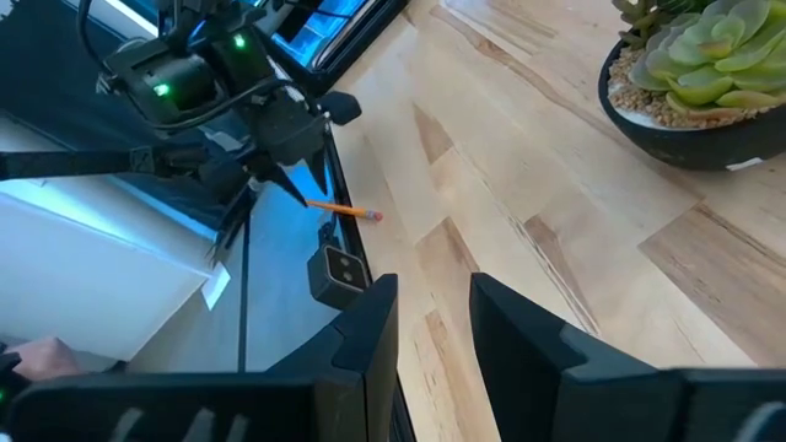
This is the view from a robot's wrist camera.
For the gripper to line up with the plant at (x=710, y=62), what vertical move in the end effector's frame is needed? No need to be exact.
Answer:
up: 61 mm
Is the pencil at (x=359, y=213) positioned less than 170 mm from the arm's fingertips? True or false?
Answer:
false
I need the approach-axis distance from the fingertips to the plant at (x=710, y=62). No need to be exact.
Answer:
84 mm
Check whether the plant at (x=710, y=62) lies right of the TCP. True or false?
Answer:
true
